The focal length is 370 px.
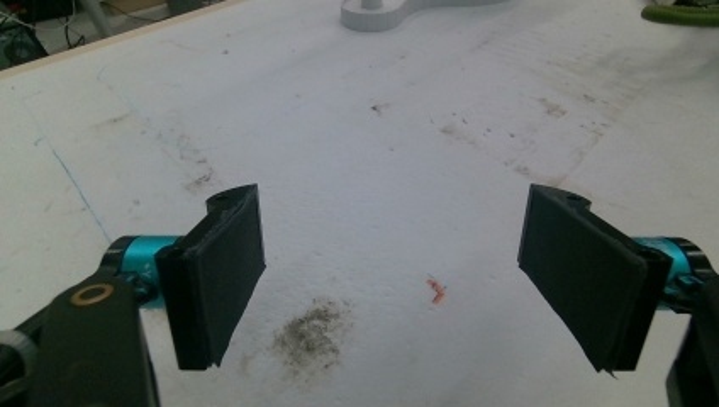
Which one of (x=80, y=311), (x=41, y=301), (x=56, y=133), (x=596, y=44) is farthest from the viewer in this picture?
(x=596, y=44)

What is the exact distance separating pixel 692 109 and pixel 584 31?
0.413ft

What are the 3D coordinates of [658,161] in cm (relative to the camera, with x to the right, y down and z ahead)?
(16.9, -2.4, 20.6)

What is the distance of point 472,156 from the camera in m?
0.213

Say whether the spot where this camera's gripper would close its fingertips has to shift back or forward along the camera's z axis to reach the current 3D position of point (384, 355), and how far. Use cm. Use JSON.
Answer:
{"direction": "forward", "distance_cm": 2.5}

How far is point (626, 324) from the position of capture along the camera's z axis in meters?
0.069

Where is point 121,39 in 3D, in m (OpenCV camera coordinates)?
(-0.221, -0.152, 0.338)

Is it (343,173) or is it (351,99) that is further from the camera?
(351,99)

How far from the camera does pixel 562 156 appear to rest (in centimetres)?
21.1

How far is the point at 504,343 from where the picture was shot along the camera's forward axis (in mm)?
141

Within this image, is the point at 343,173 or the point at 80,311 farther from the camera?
the point at 343,173

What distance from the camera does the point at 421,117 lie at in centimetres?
24.0

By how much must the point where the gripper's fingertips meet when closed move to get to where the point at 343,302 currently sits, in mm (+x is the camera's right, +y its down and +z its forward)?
(-16, 34, 40)

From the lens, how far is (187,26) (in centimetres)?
35.4

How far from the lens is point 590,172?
0.202 m

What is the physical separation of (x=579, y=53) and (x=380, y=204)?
233 mm

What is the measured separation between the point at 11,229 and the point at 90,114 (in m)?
0.103

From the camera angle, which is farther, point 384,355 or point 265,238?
point 265,238

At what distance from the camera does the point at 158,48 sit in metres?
0.323

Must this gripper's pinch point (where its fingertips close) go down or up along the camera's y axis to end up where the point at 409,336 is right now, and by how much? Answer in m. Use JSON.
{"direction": "down", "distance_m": 0.044}

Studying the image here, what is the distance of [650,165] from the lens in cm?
20.5

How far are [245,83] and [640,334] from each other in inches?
10.84

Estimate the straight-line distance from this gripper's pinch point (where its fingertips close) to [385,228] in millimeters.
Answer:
66

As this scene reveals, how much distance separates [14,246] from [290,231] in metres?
0.134

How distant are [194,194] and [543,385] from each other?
18.3 cm

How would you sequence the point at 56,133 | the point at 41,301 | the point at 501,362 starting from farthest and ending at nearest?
1. the point at 56,133
2. the point at 41,301
3. the point at 501,362

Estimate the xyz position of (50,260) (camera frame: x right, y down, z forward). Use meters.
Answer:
(-0.145, 0.027, 0.171)
